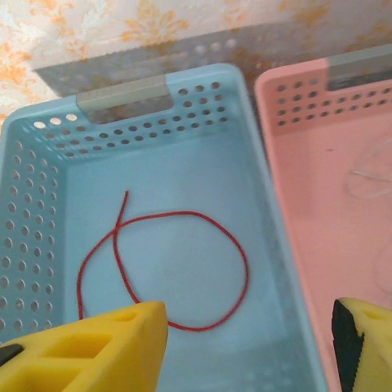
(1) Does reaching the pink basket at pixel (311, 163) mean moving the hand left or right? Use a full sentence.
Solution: To bring the tool in line with the pink basket at pixel (311, 163), nudge it right.
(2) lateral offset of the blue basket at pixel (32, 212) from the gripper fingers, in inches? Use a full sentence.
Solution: The side-to-side move that centers the gripper on the blue basket at pixel (32, 212) is 7.2 in to the left.
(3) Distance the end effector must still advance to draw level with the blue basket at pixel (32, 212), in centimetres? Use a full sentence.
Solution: Counting only the direction the gripper points, the blue basket at pixel (32, 212) is ahead of the jaw tips by 17.0 cm.
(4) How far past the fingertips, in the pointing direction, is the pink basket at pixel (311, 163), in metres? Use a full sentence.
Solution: Along the tool axis, the pink basket at pixel (311, 163) sits beyond the tool tip by 0.236 m.
